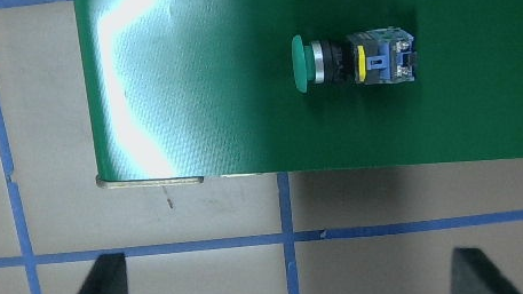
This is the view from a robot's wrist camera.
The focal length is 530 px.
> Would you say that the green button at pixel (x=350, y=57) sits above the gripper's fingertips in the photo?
yes
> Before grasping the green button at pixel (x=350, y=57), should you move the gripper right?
yes
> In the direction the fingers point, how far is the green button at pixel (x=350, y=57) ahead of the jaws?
187mm
